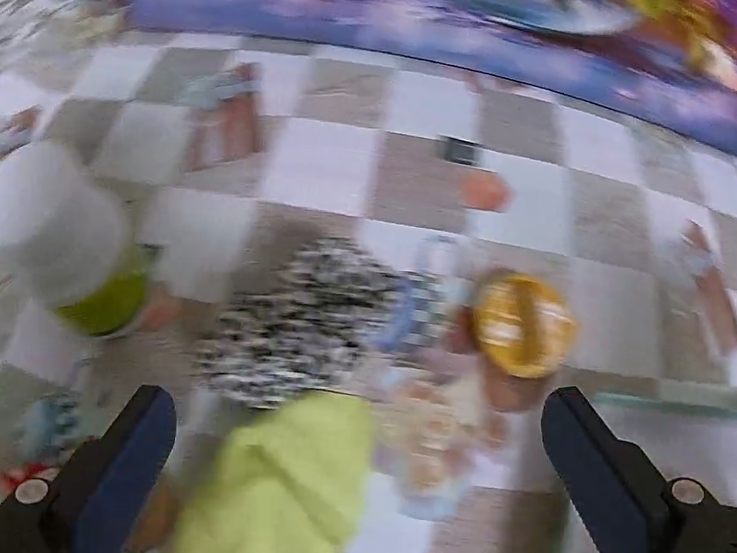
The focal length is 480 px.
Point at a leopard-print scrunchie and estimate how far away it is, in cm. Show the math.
Position in the image: (296, 324)
Endpoints: (235, 400), (363, 251)
Size in pixels = sqrt((363 - 235)^2 + (400 - 251)^2) = 196 px
True size: about 9.1 cm
Distance from the camera = focal length * true size / size in pixels = 480 * 9.1 / 196 = 22.3 cm
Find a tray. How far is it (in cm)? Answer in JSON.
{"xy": [731, 417], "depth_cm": 20.1}
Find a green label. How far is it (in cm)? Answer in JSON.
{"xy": [107, 301], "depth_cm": 19.6}
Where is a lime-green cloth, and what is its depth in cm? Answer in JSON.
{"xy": [278, 536], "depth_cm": 18.7}
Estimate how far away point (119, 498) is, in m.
0.076
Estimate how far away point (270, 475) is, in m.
0.194
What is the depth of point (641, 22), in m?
0.273
